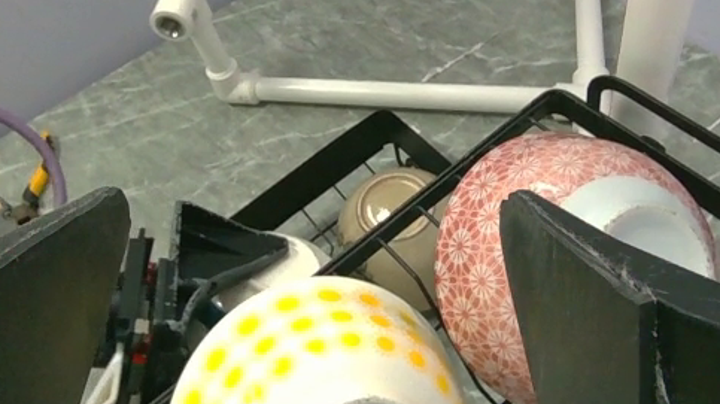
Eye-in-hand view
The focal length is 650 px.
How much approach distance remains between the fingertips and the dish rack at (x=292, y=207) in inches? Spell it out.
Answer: Nine inches
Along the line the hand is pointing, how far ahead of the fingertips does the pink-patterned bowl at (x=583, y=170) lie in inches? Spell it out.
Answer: Two inches
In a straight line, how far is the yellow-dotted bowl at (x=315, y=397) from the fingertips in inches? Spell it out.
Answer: Three inches
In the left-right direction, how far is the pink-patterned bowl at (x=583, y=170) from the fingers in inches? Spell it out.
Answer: Four inches right
